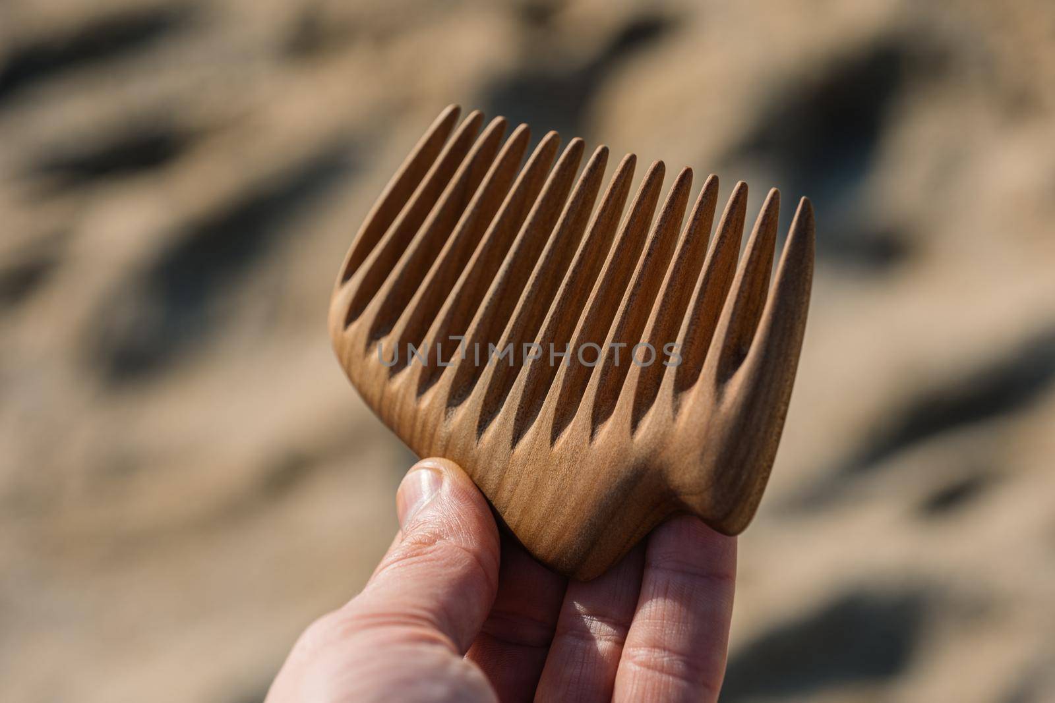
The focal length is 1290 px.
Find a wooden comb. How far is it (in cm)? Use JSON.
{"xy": [599, 316], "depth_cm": 26.7}
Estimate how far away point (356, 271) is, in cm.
29.9
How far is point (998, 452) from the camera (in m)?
0.33
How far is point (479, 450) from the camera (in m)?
0.27
